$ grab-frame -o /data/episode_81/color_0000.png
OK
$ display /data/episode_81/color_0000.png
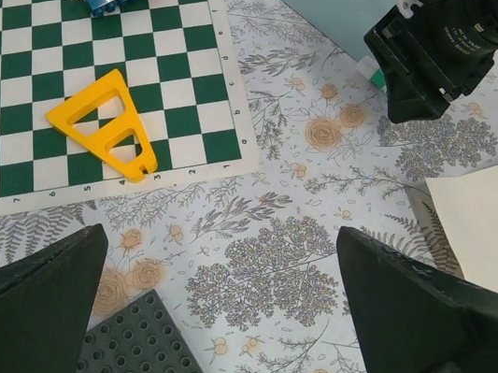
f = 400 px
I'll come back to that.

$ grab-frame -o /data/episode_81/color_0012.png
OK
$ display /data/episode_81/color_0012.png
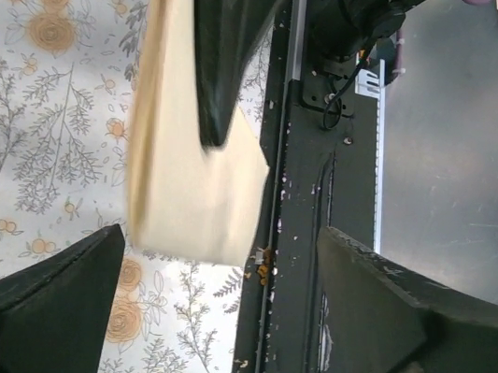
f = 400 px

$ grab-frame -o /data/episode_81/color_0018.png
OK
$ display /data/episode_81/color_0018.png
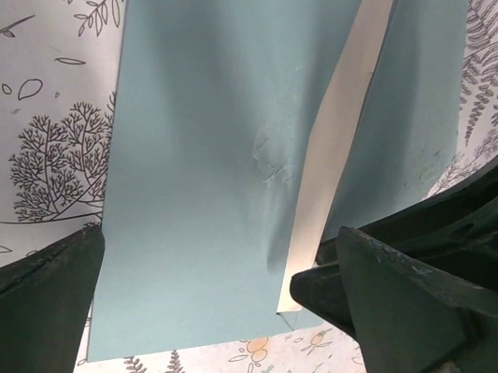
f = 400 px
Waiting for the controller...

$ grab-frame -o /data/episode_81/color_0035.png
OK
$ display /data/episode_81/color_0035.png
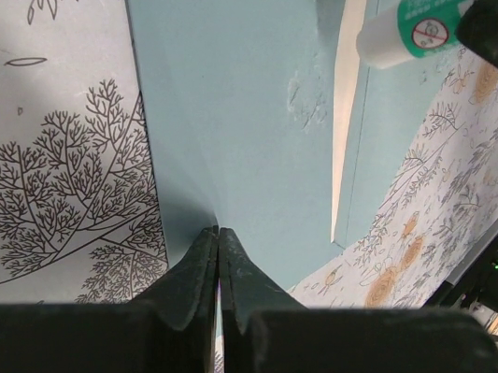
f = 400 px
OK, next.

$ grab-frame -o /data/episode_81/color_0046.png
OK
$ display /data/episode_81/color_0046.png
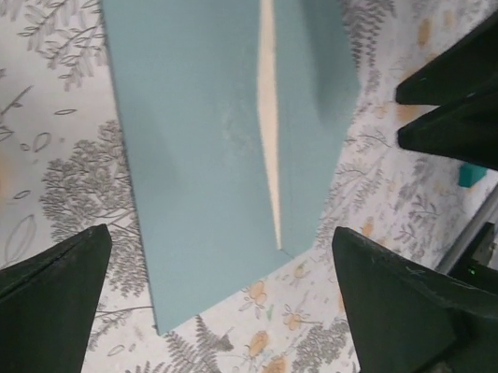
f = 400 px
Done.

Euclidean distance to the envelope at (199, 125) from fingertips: 8 cm
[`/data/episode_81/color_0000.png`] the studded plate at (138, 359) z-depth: 36 cm
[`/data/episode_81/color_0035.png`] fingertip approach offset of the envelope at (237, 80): 3 cm
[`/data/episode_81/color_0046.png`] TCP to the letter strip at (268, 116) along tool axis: 10 cm
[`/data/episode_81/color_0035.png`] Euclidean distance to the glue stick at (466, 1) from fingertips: 10 cm
